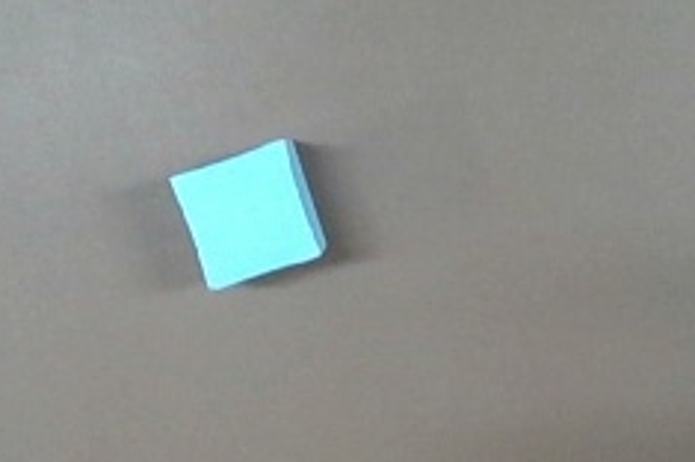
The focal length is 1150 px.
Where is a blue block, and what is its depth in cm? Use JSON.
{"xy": [249, 214], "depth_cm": 56.2}
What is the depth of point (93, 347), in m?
0.640
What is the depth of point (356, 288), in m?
0.628
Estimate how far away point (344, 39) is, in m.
0.602
